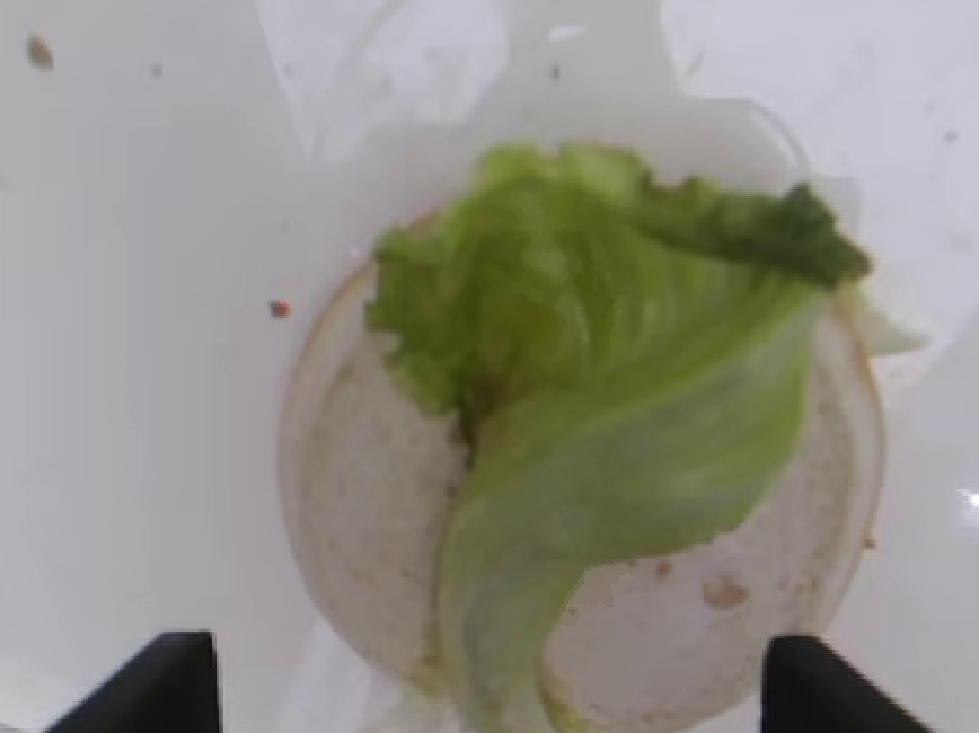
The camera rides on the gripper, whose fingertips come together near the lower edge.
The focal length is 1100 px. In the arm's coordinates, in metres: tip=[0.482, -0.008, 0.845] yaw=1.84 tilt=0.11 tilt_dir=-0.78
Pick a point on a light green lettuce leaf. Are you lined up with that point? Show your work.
Light green lettuce leaf: pixel (603, 438)
Going straight down, the gripper lands at: (519, 520)
Gap right in the picture ≈ 0.011 m
Gap up in the picture ≈ 0.015 m
Picture right, in the arm's axes = (cos(yaw), sin(yaw)) = (cos(1.84), sin(1.84)) = (-0.266, 0.964)
Picture up, in the arm's axes = (-sin(yaw), cos(yaw)) = (-0.964, -0.266)
Move = gap right × picture right + gap up × picture up = 0.011 × (-0.266, 0.964) + 0.015 × (-0.964, -0.266) = (-0.017, 0.007) m
New position = tip + move = (0.482, -0.008) + (-0.017, 0.007) = (0.465, -0.001) m
Distance to move = √((-0.017)² + 0.007²) = 0.018 m
Lined up (within 0.02 m)? 0.018 < 0.02, so yes
